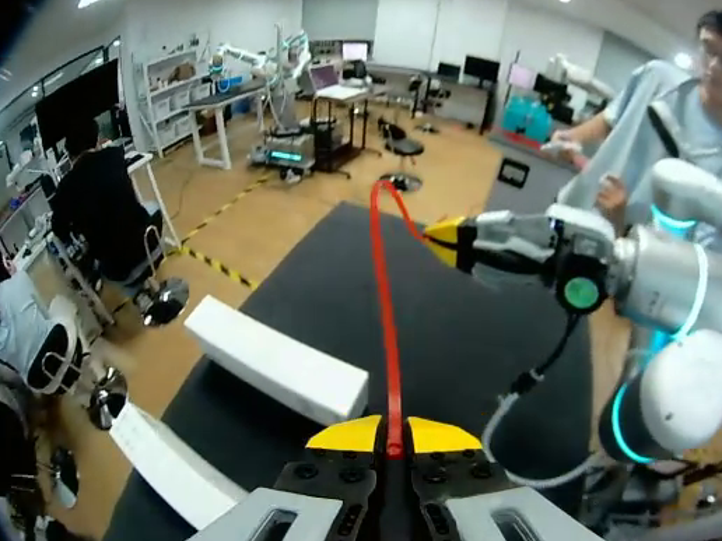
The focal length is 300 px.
- Tell me if the spot at pixel (403, 144) is nearer to the camera than 270cm. Return a boolean.
- true
- How far does the spot at pixel (452, 101) sit from the spot at pixel (403, 144)?
- around 268cm
- Find the difference in distance from the camera, the spot at pixel (476, 95) versus the spot at pixel (312, 164).
- around 110cm
- How far does the spot at pixel (375, 105) lie from the point of view of this shot?
- around 427cm
- Find the distance between the spot at pixel (452, 101) and the camera.
- around 391cm
